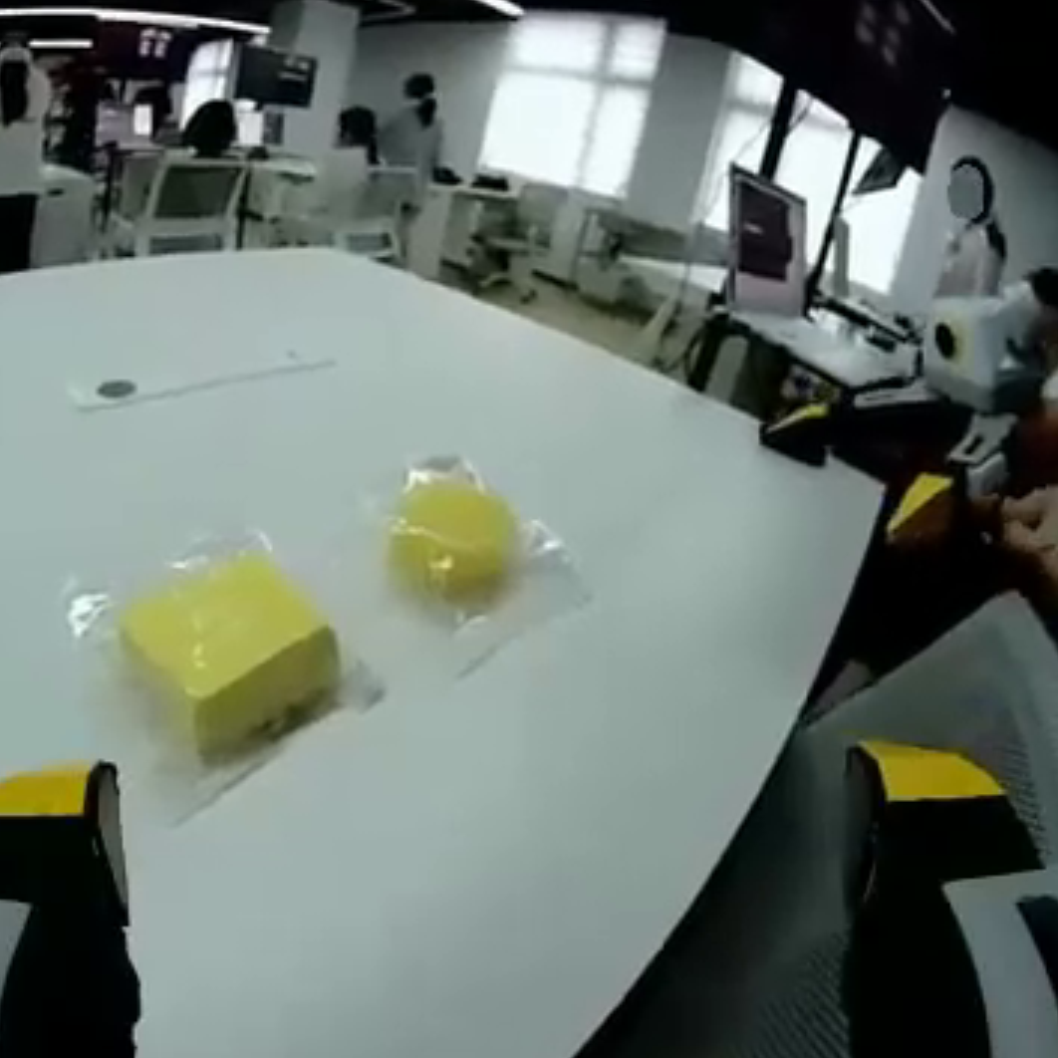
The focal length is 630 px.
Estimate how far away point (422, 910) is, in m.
0.203
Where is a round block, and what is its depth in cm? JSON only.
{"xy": [452, 539], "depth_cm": 36.7}
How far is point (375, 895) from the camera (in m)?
0.205
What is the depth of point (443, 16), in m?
5.085
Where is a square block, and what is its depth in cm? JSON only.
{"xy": [228, 647], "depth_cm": 25.1}
